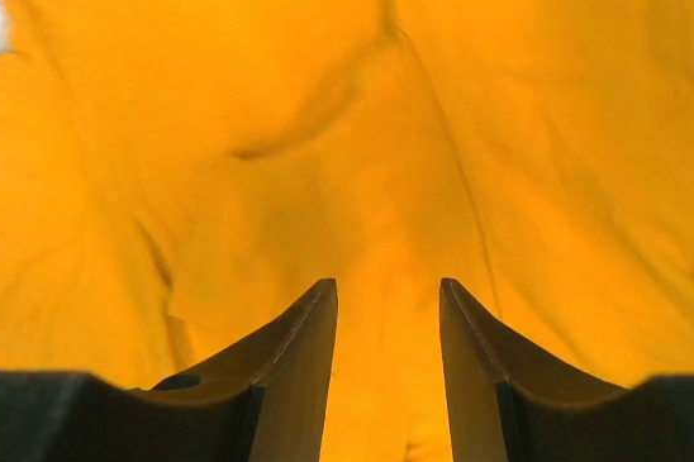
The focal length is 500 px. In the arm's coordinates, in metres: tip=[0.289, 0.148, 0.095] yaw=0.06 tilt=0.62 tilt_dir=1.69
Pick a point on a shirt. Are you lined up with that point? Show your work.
Shirt: at (366, 108)
Spot straight below the gripper: (396, 225)
Gap right in the picture ≈ -0.012 m
Gap up in the picture ≈ 0.051 m
Picture right, in the arm's axes = (cos(yaw), sin(yaw)) = (cos(0.06), sin(0.06)) = (0.998, 0.060)
Picture up, in the arm's axes = (-sin(yaw), cos(yaw)) = (-0.060, 0.998)
Move = gap right × picture right + gap up × picture up = -0.012 × (0.998, 0.060) + 0.051 × (-0.060, 0.998) = (-0.015, 0.050) m
Goal = tip + move = (0.289, 0.148) + (-0.015, 0.050) = (0.274, 0.198) m
Distance to move = √((-0.015)² + 0.050²) = 0.052 m
Lined up (within 0.02 m)? 0.052 ≥ 0.02, so no
